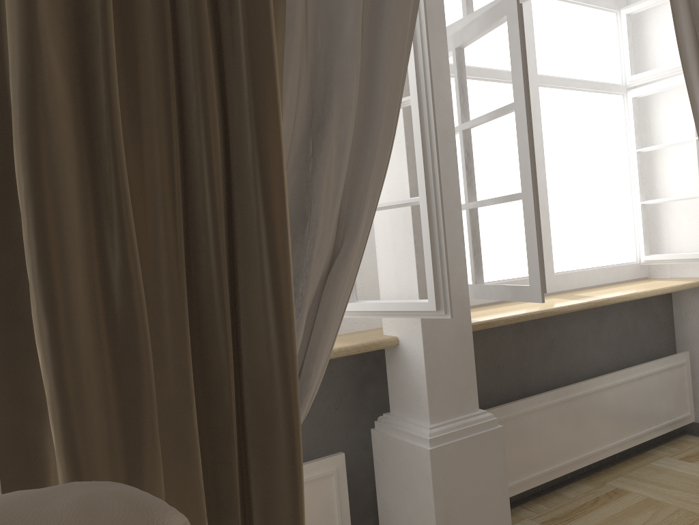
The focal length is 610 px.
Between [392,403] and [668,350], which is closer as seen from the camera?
[392,403]

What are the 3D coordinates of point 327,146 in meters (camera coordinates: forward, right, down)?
(1.21, -0.04, -0.23)

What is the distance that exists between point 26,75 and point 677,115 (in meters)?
3.08

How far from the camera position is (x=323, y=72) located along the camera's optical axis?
1260mm

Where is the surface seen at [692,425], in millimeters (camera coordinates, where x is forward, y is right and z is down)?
(3099, 1756, 833)

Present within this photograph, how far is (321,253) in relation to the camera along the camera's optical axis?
1.21 meters

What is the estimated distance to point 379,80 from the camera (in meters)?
1.31

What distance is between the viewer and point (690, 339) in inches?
121

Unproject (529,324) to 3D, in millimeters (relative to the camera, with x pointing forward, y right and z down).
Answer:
(2565, 762, 262)

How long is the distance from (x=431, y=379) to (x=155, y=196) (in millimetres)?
1090

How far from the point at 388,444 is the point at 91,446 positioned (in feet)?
4.00

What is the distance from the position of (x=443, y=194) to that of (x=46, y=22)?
48.8 inches

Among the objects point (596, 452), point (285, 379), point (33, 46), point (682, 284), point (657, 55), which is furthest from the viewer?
point (657, 55)

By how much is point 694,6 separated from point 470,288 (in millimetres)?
1195

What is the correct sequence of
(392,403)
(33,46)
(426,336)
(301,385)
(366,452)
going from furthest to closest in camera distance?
1. (366,452)
2. (392,403)
3. (426,336)
4. (301,385)
5. (33,46)

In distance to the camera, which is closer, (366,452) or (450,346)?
(450,346)

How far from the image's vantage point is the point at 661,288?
8.76 ft

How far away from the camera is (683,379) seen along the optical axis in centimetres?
297

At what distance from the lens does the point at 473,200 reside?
210 centimetres

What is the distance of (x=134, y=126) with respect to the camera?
3.20 feet

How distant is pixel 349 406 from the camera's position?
2.08m

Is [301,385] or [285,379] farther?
[301,385]

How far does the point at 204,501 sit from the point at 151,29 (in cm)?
80
